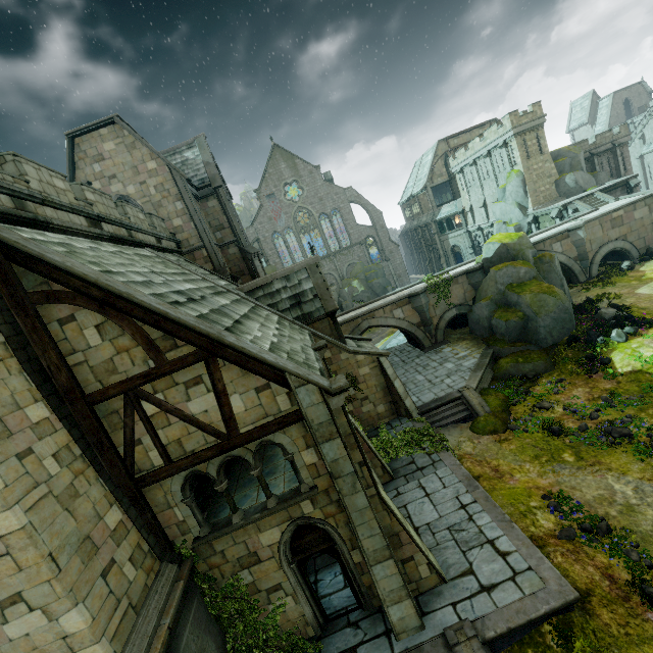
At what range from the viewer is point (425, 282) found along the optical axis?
28.2 meters

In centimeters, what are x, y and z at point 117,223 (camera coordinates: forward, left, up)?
(1358, 868, 426)

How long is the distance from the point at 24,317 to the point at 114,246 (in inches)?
256

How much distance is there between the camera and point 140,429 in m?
8.02

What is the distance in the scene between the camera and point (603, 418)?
1454 cm

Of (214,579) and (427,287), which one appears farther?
(427,287)

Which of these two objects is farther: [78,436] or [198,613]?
[198,613]

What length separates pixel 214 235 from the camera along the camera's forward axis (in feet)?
79.1

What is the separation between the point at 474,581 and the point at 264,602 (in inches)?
234

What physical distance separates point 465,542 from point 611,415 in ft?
31.8

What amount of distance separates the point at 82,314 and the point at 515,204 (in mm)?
43497

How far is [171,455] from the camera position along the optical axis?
8.20m

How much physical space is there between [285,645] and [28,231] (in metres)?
13.5

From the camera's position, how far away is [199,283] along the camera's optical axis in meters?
14.5

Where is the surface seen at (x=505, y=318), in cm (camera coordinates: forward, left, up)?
(2184, -1198, 51)

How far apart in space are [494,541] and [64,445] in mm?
11989

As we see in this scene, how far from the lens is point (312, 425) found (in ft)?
27.0

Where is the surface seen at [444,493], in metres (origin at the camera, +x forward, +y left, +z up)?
(12.52, -4.52, -6.40)

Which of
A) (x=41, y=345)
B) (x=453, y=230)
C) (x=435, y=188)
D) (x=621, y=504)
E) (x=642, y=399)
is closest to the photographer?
(x=41, y=345)

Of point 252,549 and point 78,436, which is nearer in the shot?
point 78,436

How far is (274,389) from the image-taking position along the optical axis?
324 inches

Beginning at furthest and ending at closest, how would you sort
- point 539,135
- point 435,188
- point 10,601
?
point 435,188 → point 539,135 → point 10,601

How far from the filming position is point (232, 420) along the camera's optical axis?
8188 mm
